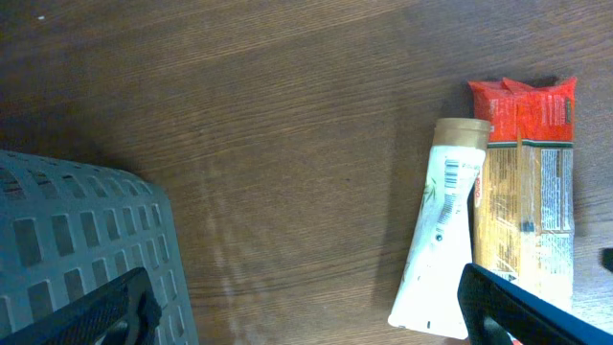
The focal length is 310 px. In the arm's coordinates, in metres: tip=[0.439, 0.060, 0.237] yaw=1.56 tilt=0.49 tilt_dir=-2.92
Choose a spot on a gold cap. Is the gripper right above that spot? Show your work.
Gold cap: at (458, 132)
Where the gripper would land: (335, 209)
Error right in the image: about 0.113 m
Error up in the image: about 0.076 m
Image right, in the arm's axes = (cos(yaw), sin(yaw)) = (cos(1.56), sin(1.56)) = (0.011, 1.000)
Image up, in the arm's axes = (-sin(yaw), cos(yaw)) = (-1.000, 0.011)
Move = error right * image right + error up * image up = 0.113 * (0.011, 1.000) + 0.076 * (-1.000, 0.011) = (-0.075, 0.114) m
New position = tip + move = (0.439, 0.060) + (-0.075, 0.114) = (0.364, 0.174) m
Distance to move = sqrt((-0.075)^2 + 0.114^2) = 0.136 m
Lined up (within 0.02 m)? 0.136 >= 0.02, so no
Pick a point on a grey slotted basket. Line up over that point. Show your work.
Grey slotted basket: at (88, 224)
Where the gripper would land: (335, 209)
Error right in the image: about -0.169 m
Error up in the image: about -0.001 m
Image right, in the arm's axes = (cos(yaw), sin(yaw)) = (cos(1.56), sin(1.56)) = (0.011, 1.000)
Image up, in the arm's axes = (-sin(yaw), cos(yaw)) = (-1.000, 0.011)
Move = error right * image right + error up * image up = -0.169 * (0.011, 1.000) + (-0.001) * (-1.000, 0.011) = (-0.001, -0.169) m
New position = tip + move = (0.439, 0.060) + (-0.001, -0.169) = (0.438, -0.109) m
Distance to move = sqrt((-0.001)^2 + (-0.169)^2) = 0.169 m
Lined up before the move (within 0.02 m)? 0.169 >= 0.02, so no
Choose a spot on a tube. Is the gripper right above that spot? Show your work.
Tube: at (426, 311)
Where the gripper would land: (335, 209)
Error right in the image: about 0.092 m
Error up in the image: about -0.099 m
Image right, in the arm's axes = (cos(yaw), sin(yaw)) = (cos(1.56), sin(1.56)) = (0.011, 1.000)
Image up, in the arm's axes = (-sin(yaw), cos(yaw)) = (-1.000, 0.011)
Move = error right * image right + error up * image up = 0.092 * (0.011, 1.000) + (-0.099) * (-1.000, 0.011) = (0.100, 0.091) m
New position = tip + move = (0.439, 0.060) + (0.100, 0.091) = (0.539, 0.151) m
Distance to move = sqrt(0.100^2 + 0.091^2) = 0.135 m
Lined up (within 0.02 m)? 0.135 >= 0.02, so no
